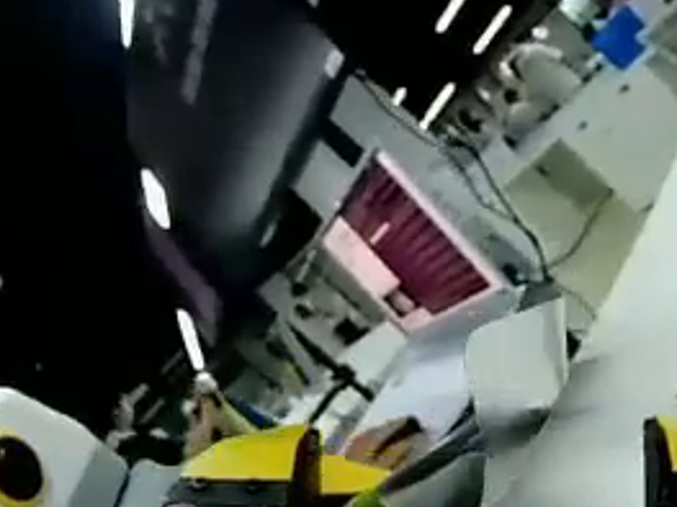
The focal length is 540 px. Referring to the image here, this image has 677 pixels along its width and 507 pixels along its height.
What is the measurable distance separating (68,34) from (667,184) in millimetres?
2575

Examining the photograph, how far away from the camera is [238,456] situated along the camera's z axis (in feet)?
0.322

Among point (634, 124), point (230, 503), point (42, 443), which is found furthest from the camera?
point (634, 124)

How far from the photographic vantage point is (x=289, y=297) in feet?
17.738

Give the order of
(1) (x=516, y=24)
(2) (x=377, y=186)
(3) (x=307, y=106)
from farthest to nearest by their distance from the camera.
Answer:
1. (1) (x=516, y=24)
2. (2) (x=377, y=186)
3. (3) (x=307, y=106)

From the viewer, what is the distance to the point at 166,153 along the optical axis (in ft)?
3.074

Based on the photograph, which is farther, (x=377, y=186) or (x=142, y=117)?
(x=142, y=117)

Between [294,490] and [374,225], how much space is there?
66.7cm

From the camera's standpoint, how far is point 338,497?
136 mm

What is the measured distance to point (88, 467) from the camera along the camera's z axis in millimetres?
180

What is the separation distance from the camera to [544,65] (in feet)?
13.606

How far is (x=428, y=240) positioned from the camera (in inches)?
26.46

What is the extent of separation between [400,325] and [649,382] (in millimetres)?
484

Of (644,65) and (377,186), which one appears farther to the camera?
(644,65)

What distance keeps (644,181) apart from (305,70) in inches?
107.07

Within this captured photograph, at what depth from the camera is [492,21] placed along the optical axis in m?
5.021

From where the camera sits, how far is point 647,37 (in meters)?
1.785

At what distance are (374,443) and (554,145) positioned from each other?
3094 millimetres

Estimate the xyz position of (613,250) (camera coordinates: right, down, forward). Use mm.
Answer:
(1589, 8, 2891)

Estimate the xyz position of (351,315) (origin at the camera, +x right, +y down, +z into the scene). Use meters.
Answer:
(0.107, 0.566, 5.017)

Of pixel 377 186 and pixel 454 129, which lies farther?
pixel 454 129

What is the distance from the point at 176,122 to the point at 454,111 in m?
4.762

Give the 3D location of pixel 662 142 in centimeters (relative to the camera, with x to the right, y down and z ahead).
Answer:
(164.1, -55.3, 239.1)
